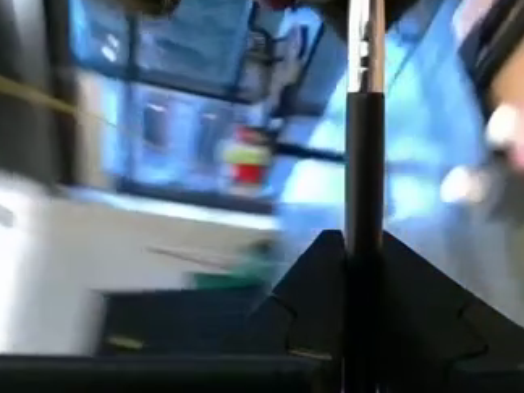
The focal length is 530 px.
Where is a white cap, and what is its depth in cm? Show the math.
Location: (503, 123)
Opposite edges: (495, 146), (511, 106)
Apparent size = √((511 − 495)² + (146 − 106)²) = 43 px
True size ≈ 3.1 cm
Distance = focal length × true size ÷ apparent size = 530 × 3.1 ÷ 43 = 38.2 cm
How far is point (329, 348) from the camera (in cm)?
6.1
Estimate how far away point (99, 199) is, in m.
5.20
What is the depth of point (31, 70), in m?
4.00
